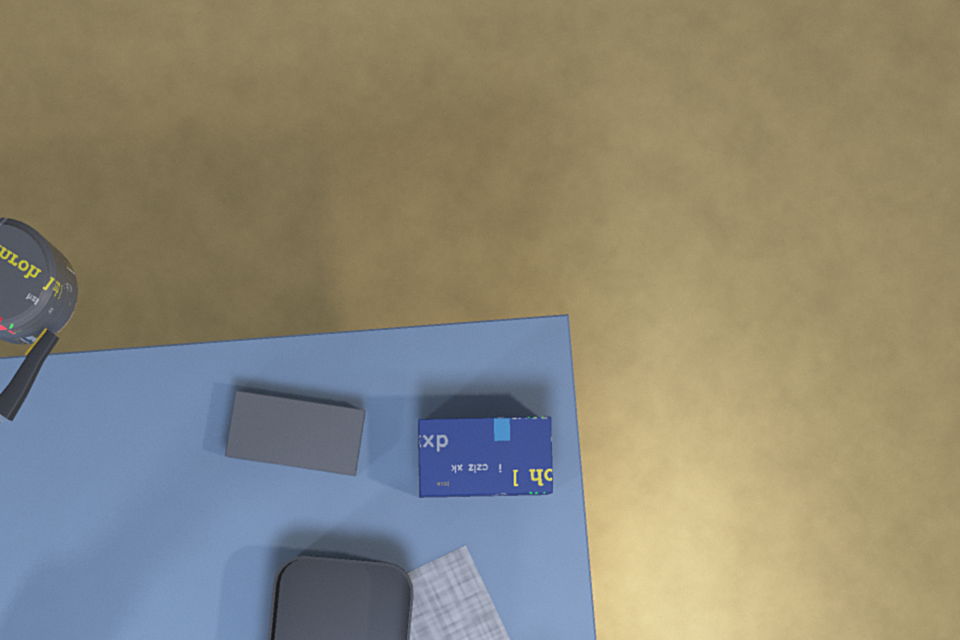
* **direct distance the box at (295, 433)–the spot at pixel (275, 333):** 0.84 m
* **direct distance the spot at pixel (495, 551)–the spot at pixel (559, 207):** 0.91 m
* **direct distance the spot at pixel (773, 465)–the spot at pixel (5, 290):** 1.38 m
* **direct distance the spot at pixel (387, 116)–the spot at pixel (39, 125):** 0.45 m
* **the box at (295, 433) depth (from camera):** 1.76 m
